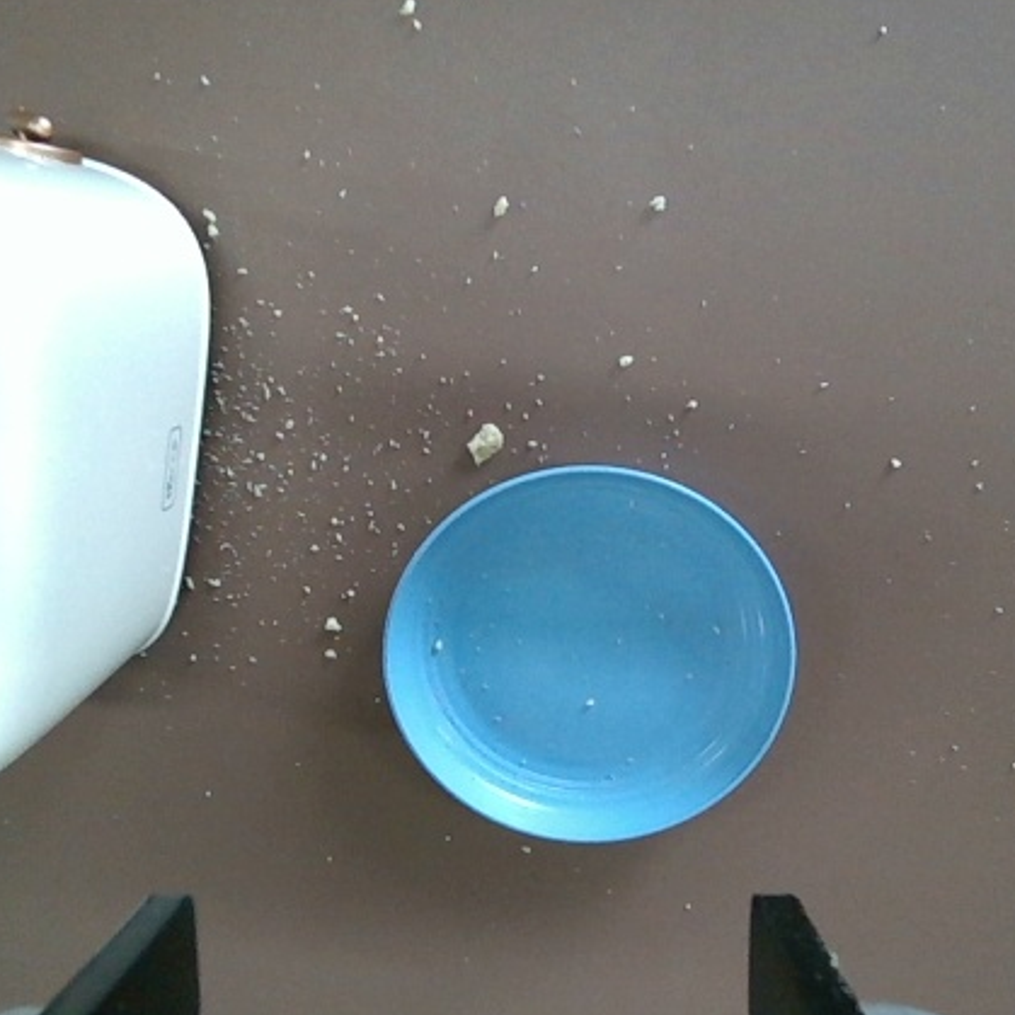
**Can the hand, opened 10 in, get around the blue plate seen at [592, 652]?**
yes

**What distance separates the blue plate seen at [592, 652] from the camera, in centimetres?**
It's roughly 46.7 cm from the lens.

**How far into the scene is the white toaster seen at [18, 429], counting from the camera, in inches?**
11.3 in, roughly.

